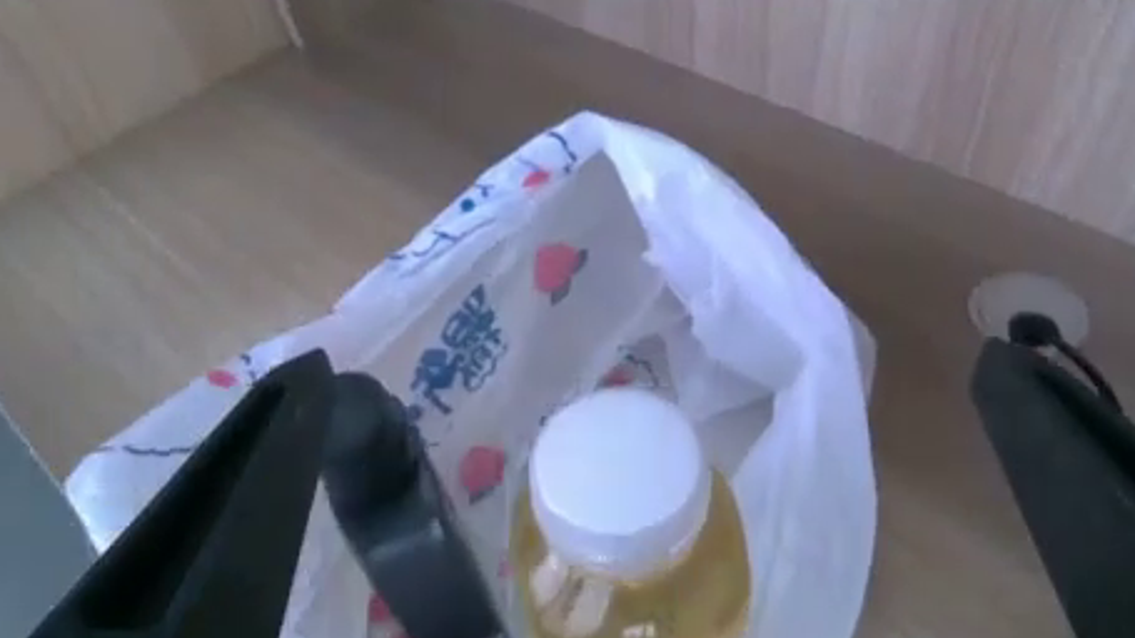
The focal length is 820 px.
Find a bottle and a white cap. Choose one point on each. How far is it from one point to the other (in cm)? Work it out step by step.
Bottle: at (629, 557), depth ≈ 17.1 cm
White cap: at (619, 474), depth ≈ 17.1 cm
Gap in the image plane ≈ 1.7 cm
Depth gap = 17.1 - 17.1 = 0.0 cm
Total distance = sqrt(gap in the image plane^2 + depth gap^2) = sqrt(1.7^2 + 0.0^2) = 1.7 cm
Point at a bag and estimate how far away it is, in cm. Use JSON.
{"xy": [602, 270], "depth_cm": 40.6}
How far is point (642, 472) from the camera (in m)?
0.171
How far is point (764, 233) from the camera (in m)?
0.351
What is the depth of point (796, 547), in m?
0.303
